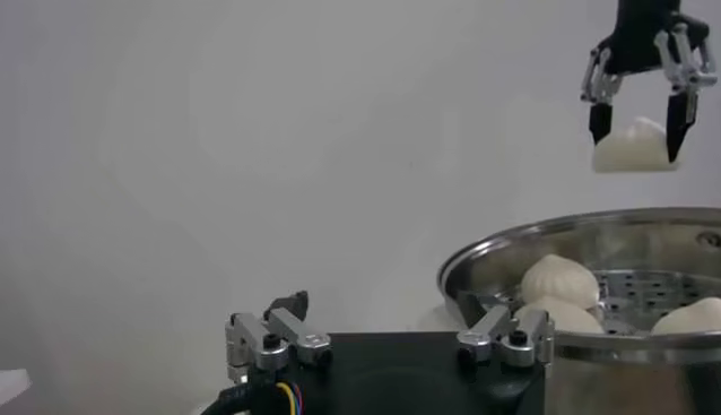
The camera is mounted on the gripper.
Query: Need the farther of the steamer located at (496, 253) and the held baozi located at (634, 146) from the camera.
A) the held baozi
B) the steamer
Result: B
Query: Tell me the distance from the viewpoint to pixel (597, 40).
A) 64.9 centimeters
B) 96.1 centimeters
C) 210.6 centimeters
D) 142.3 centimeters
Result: A
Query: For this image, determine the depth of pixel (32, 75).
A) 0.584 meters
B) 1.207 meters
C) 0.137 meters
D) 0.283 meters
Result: A
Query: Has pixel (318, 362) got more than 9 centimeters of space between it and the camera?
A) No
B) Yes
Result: B
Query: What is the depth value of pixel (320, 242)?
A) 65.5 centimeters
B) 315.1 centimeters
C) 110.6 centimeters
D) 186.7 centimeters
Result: A
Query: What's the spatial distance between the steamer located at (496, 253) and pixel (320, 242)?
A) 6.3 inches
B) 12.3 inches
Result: B
